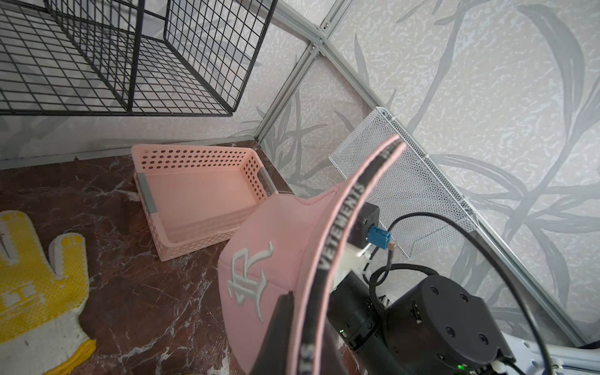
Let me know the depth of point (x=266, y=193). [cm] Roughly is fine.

59

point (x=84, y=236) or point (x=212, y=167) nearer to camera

point (x=84, y=236)

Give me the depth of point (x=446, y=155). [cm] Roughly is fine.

56

